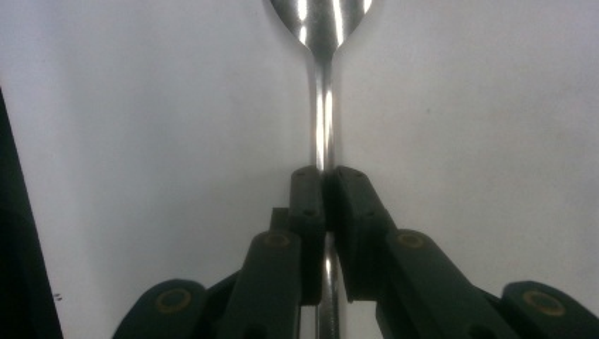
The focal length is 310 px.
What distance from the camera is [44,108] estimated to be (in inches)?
4.12

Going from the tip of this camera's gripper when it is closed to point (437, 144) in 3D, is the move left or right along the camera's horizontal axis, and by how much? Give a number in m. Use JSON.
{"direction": "right", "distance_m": 0.040}

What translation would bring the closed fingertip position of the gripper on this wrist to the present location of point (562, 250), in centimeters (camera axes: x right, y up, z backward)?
(9.0, -2.4, -0.1)

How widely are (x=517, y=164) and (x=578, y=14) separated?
0.052 m

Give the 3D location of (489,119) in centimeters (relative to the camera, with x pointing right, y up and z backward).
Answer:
(6.6, 1.7, -10.6)

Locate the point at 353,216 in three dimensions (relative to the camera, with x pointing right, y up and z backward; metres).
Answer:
(0.013, -0.011, -0.070)

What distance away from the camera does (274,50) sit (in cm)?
10.2

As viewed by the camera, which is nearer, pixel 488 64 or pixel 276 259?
pixel 276 259

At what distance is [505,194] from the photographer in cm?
11.0

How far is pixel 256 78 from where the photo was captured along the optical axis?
0.340 feet

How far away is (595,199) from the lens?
11.1 centimetres

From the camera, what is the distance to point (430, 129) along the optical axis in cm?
10.7

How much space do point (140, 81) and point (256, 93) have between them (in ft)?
0.129

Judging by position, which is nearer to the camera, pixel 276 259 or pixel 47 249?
pixel 276 259

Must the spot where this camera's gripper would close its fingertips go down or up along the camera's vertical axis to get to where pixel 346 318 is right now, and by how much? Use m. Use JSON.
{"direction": "down", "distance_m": 0.042}

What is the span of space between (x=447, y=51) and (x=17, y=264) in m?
0.171

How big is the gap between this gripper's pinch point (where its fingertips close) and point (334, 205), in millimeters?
23

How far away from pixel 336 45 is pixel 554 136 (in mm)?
85

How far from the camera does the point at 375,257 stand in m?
0.070

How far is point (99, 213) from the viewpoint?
110 millimetres

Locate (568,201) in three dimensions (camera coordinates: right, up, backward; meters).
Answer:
(0.098, -0.012, -0.111)

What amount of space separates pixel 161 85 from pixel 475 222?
12.1 cm

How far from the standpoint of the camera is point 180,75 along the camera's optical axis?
103mm

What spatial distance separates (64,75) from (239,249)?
8.4 cm
